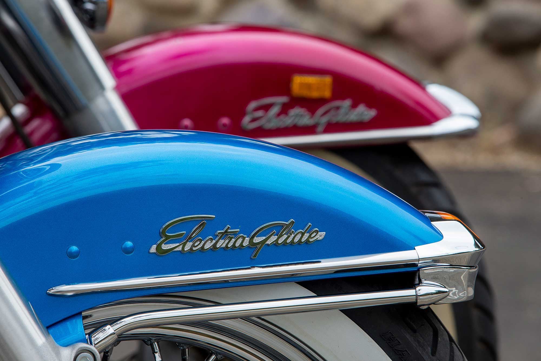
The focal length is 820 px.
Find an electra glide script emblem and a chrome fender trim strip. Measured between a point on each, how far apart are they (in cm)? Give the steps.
Electra glide script emblem: at (232, 237), depth ≈ 78.4 cm
Chrome fender trim strip: at (420, 256), depth ≈ 80.2 cm
Offset across the image ≈ 18.5 cm
Depth offset = 80.2 - 78.4 = 1.8 cm
Total distance = sqrt(offset across the image^2 + depth offset^2) = sqrt(18.5^2 + 1.8^2) = 18.6 cm
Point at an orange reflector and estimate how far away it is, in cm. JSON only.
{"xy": [452, 217], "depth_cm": 86.0}
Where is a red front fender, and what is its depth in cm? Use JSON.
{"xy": [273, 93], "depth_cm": 123.9}
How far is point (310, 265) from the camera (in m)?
0.787
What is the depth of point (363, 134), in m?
1.255
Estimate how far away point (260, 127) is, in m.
1.241
